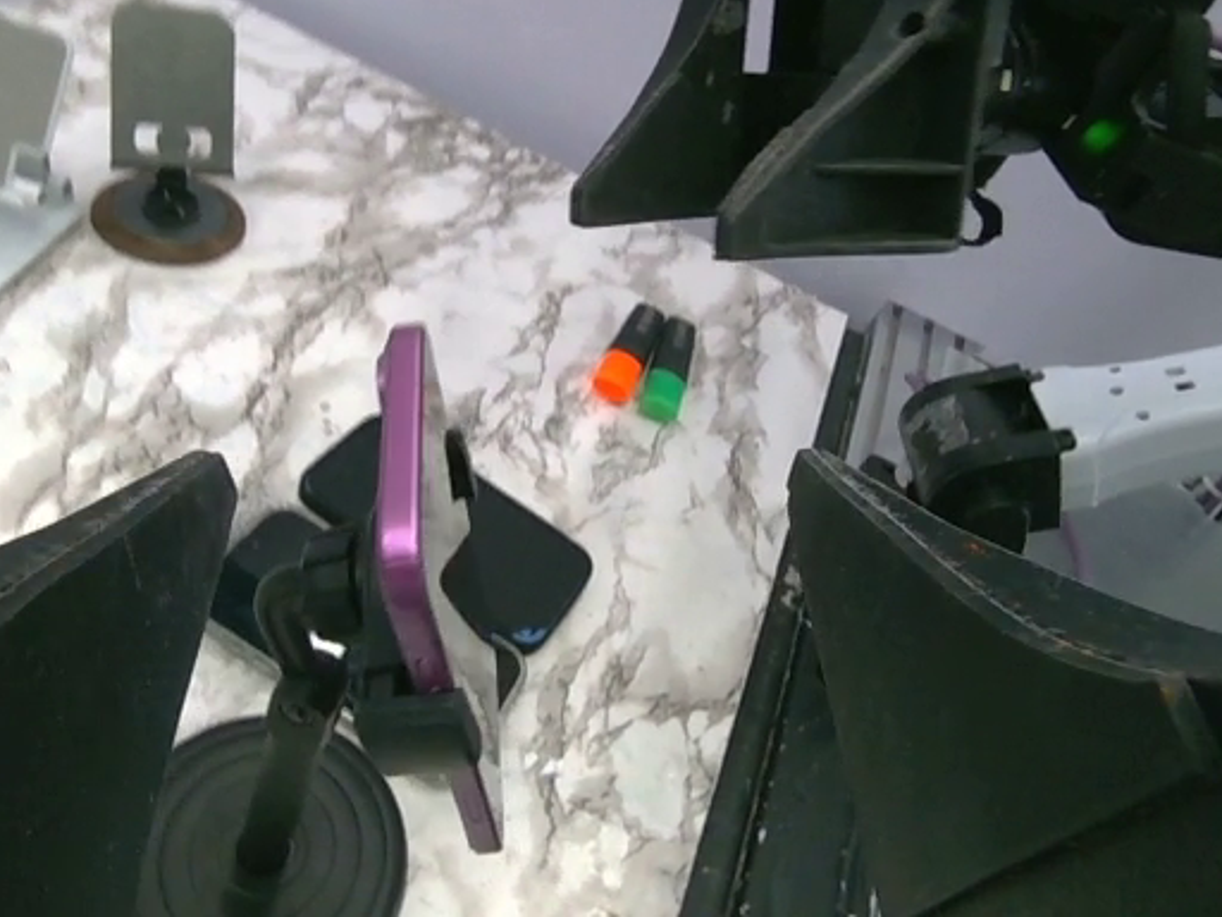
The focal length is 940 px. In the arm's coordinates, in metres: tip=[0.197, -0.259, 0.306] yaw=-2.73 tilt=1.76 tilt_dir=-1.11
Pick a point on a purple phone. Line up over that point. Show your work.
Purple phone: at (418, 505)
Where the gripper would land: (439, 658)
Gap right in the image ≈ -0.011 m
Gap up in the image ≈ 0.012 m
Image right, in the arm's axes = (cos(yaw), sin(yaw)) = (cos(-2.73), sin(-2.73)) = (-0.916, -0.400)
Image up, in the arm's axes = (-sin(yaw), cos(yaw)) = (0.400, -0.916)
Move = gap right * image right + gap up * image up = -0.011 * (-0.916, -0.400) + 0.012 * (0.400, -0.916) = (0.015, -0.007) m
Goal = tip + move = (0.197, -0.259) + (0.015, -0.007) = (0.212, -0.266) m
Length of the move = sqrt(0.015^2 + (-0.007)^2) = 0.017 m
Lined up before the move (within 0.02 m)? 0.017 < 0.02, so yes
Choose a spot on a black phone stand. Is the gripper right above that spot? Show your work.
Black phone stand: at (275, 822)
Where the gripper would land: (439, 658)
Gap right in the image ≈ -0.024 m
Gap up in the image ≈ 0.039 m, ignoring height (the point only appears below the landing spot because of the viewpoint)
Image right, in the arm's axes = (cos(yaw), sin(yaw)) = (cos(-2.73), sin(-2.73)) = (-0.916, -0.400)
Image up, in the arm's axes = (-sin(yaw), cos(yaw)) = (0.400, -0.916)
Move = gap right * image right + gap up * image up = -0.024 * (-0.916, -0.400) + 0.039 * (0.400, -0.916) = (0.038, -0.026) m
Goal = tip + move = (0.197, -0.259) + (0.038, -0.026) = (0.235, -0.285) m
Length of the move = sqrt(0.038^2 + (-0.026)^2) = 0.046 m
Lined up (within 0.02 m)? 0.046 >= 0.02, so no
